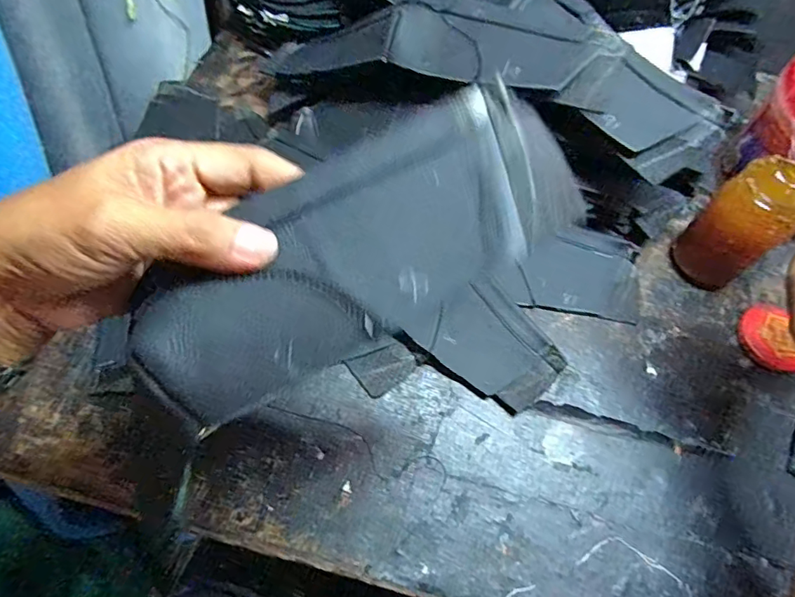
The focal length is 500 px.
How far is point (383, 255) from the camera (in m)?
0.192
